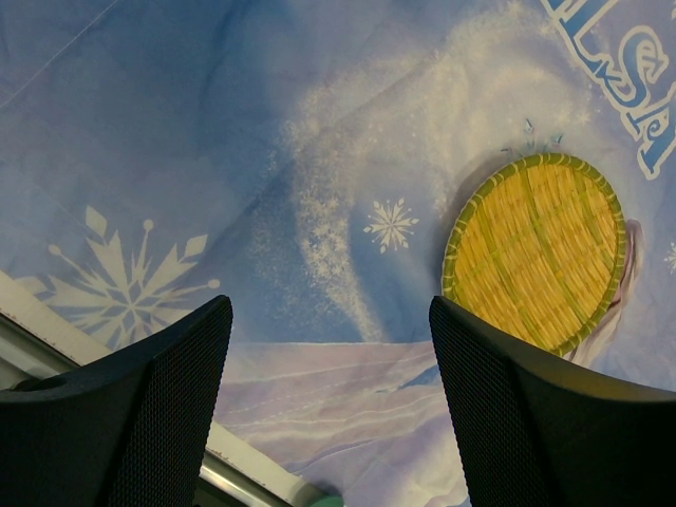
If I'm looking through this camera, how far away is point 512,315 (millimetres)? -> 346 millimetres.
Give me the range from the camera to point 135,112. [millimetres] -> 246 millimetres.
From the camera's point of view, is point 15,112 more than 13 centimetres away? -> Yes.
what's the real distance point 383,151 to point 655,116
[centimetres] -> 26 centimetres.
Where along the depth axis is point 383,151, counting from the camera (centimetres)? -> 29 centimetres.
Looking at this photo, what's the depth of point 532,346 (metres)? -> 0.10 metres.
